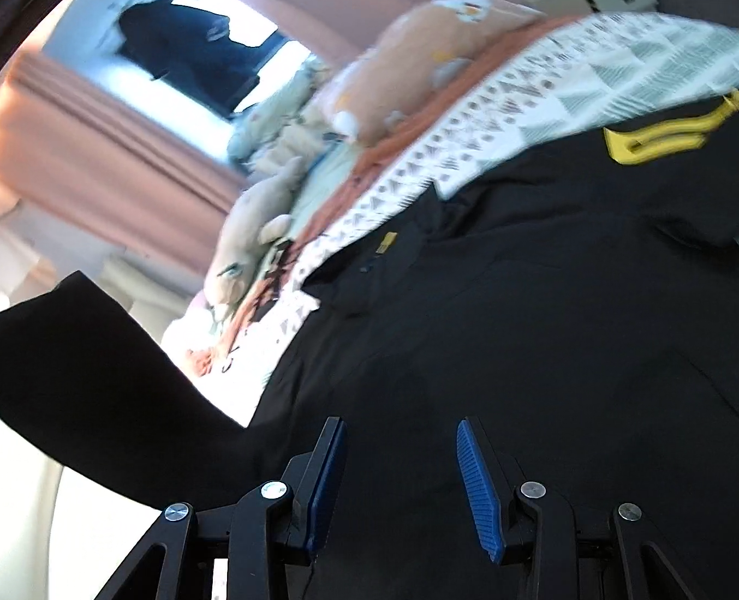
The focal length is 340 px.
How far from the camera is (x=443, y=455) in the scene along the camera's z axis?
22.1 cm

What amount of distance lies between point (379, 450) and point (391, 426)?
2.3 centimetres

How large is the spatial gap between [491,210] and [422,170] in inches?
9.32

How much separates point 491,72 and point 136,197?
1531mm

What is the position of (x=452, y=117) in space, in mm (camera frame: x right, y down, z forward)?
(141, -338, 536)

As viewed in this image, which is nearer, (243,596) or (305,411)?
(243,596)

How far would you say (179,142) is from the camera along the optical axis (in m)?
1.169

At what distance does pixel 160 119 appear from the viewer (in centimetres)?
113.6

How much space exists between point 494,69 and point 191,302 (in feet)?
5.446

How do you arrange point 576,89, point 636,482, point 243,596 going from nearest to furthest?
point 243,596
point 636,482
point 576,89

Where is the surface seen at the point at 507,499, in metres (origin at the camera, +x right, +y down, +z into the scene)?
(0.033, 0.047, 0.065)

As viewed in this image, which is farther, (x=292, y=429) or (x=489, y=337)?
(x=292, y=429)

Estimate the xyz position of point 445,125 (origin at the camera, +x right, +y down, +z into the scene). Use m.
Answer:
(0.128, -0.321, 0.542)

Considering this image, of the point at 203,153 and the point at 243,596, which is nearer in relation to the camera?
the point at 243,596

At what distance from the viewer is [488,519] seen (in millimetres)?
64

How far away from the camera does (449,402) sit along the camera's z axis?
0.244m

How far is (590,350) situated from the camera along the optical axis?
176 mm

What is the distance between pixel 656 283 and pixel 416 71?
0.779m

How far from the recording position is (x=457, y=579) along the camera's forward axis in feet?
0.496

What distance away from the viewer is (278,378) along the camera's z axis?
0.506 meters

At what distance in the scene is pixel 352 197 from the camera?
0.705 m

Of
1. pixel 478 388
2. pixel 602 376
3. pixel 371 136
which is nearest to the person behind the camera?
pixel 602 376

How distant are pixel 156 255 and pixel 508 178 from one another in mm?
1642
